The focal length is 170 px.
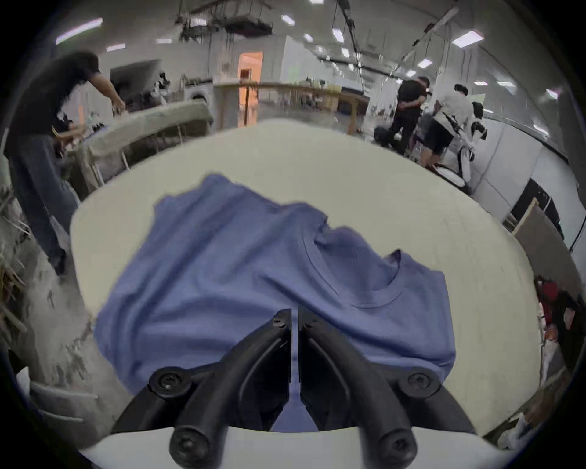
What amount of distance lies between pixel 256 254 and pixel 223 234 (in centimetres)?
5.3

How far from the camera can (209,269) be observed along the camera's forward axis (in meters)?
0.175

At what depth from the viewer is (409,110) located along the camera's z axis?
1690 mm

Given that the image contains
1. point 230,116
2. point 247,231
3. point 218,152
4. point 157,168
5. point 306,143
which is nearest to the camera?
point 247,231

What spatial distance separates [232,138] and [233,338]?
2.126 ft

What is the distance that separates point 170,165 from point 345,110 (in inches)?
300.36

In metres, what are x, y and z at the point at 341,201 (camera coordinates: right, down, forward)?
(0.096, -0.067, 0.328)

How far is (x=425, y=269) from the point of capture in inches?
7.78

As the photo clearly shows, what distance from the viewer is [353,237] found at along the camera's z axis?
211mm

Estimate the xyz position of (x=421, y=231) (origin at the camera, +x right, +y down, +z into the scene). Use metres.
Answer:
(0.269, -0.008, 0.302)

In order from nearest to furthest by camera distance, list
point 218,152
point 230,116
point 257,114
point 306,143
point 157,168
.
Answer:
1. point 157,168
2. point 218,152
3. point 306,143
4. point 230,116
5. point 257,114

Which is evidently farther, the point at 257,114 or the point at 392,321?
the point at 257,114

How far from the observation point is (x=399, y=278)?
0.601ft

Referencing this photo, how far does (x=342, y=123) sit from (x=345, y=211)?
17.157 ft

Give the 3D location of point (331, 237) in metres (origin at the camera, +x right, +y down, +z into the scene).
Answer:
(0.049, 0.003, 0.218)

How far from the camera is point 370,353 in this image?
12.9cm

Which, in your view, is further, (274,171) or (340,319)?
(274,171)

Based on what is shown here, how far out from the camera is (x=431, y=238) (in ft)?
0.955

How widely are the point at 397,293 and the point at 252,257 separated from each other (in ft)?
0.566

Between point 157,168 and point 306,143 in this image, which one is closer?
point 157,168

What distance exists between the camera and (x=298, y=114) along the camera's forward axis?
449.1 cm

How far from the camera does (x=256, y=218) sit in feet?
0.770

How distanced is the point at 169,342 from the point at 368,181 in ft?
1.658
